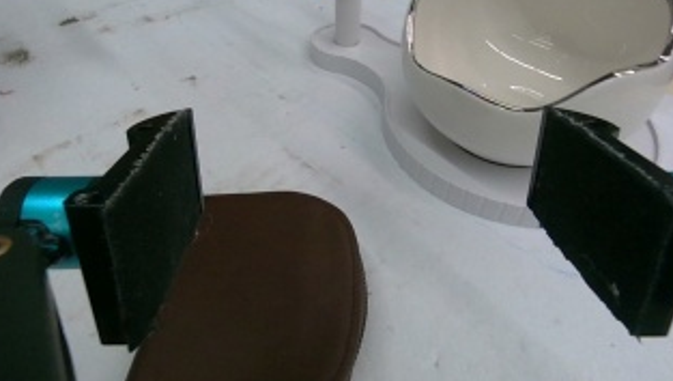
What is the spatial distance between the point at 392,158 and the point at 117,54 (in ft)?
0.82

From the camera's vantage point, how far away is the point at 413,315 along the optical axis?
0.707 feet

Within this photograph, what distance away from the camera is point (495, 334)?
0.688 ft

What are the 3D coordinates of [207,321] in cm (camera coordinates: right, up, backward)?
(-4.9, -5.0, -18.0)

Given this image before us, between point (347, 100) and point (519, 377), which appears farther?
point (347, 100)

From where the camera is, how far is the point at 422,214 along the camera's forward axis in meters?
0.26

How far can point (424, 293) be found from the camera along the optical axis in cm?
22.3

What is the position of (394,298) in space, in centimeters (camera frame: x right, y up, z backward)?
(2.7, -5.0, -22.2)

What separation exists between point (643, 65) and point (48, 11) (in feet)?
1.58

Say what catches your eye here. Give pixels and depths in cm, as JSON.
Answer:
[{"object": "pouch", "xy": [261, 302], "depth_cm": 18.7}, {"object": "bowl", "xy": [547, 44], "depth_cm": 29.2}]

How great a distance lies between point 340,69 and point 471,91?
15.4 centimetres

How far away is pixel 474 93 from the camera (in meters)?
0.21

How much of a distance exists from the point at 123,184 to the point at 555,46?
29.0cm

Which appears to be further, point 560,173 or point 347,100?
point 347,100

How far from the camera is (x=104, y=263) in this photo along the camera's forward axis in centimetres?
7.1

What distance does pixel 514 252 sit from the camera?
0.24 meters

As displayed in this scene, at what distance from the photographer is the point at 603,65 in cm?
27.2

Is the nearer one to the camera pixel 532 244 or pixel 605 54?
pixel 532 244
